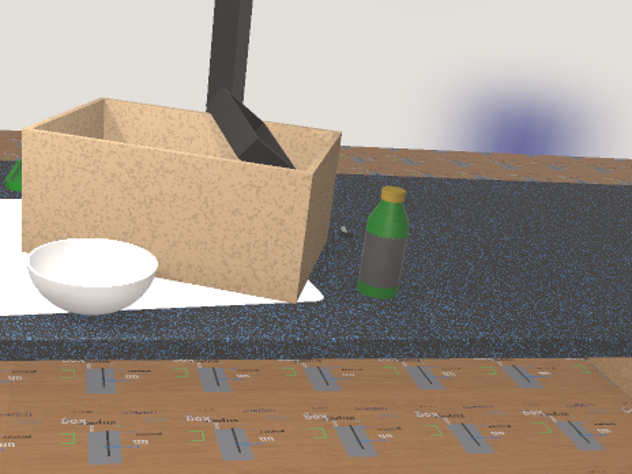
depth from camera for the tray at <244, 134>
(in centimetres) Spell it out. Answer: one hundred nine centimetres
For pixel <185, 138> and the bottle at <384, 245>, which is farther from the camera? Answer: pixel <185, 138>
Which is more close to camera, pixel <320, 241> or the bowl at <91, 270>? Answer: the bowl at <91, 270>
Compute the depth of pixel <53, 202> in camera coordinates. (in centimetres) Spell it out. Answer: one hundred seven centimetres
